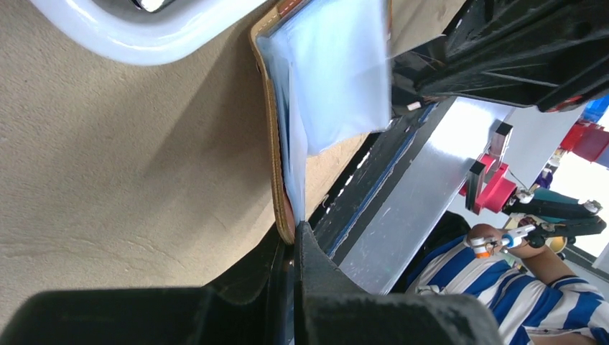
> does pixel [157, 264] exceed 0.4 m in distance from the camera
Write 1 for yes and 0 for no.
0
